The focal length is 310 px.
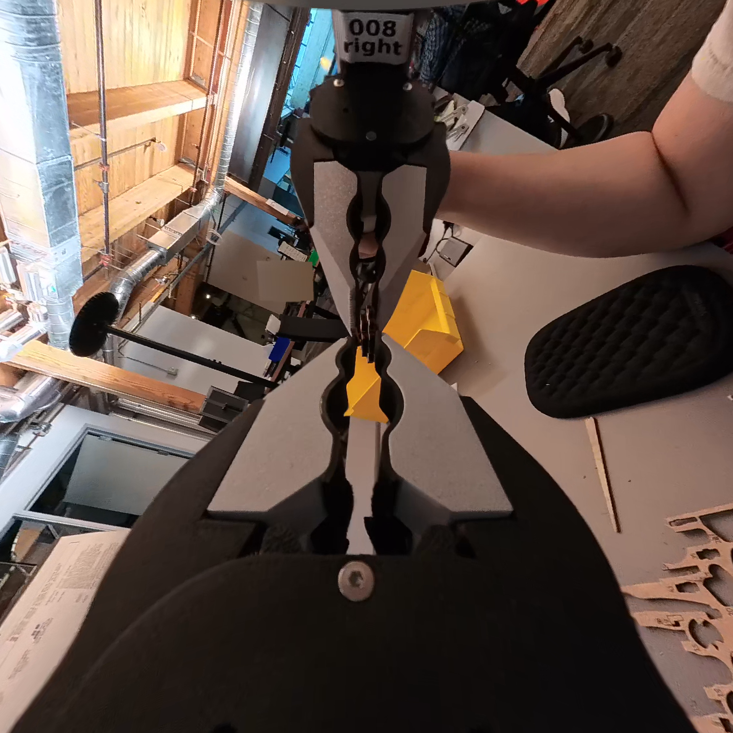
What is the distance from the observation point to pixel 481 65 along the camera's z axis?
147.4 centimetres

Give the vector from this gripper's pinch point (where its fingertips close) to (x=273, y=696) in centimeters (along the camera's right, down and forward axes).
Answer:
(-1.1, 5.7, -11.3)

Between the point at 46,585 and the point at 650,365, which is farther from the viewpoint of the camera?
the point at 46,585

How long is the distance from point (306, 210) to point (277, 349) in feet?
8.263

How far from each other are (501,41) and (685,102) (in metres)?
1.787

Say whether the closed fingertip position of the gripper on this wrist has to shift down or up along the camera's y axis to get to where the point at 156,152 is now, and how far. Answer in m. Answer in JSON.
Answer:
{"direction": "up", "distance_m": 3.225}

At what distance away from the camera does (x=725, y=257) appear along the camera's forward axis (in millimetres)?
266

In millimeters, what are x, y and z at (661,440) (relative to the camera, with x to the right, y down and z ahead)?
(248, 62, 258)

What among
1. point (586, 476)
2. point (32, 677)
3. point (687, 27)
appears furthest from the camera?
point (687, 27)

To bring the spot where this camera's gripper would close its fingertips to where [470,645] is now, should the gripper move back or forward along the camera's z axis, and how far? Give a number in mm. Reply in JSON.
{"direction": "back", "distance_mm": 109}

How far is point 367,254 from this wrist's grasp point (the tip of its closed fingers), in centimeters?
10.3

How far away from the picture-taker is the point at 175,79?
437.0 cm

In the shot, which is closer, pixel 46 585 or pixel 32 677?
pixel 32 677

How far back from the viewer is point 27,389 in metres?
2.510

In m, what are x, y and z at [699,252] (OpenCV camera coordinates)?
(0.308, -0.105, 0.284)

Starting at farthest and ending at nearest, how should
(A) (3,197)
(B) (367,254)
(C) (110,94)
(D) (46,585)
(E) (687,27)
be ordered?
(C) (110,94) > (A) (3,197) > (E) (687,27) > (D) (46,585) > (B) (367,254)

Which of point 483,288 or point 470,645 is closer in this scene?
point 470,645

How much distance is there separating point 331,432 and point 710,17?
220.9 centimetres

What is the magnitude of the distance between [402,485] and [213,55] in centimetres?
630.9

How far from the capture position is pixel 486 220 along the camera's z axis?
0.290m

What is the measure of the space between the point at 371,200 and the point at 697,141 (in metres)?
0.249

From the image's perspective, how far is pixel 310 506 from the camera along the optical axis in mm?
70

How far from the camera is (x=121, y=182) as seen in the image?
4.124 meters

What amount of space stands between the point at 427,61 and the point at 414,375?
1.975 m

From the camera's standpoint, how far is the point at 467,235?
2.479 feet

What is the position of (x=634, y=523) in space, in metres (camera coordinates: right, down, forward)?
(0.220, 0.130, 0.253)

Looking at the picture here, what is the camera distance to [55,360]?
255.1 cm
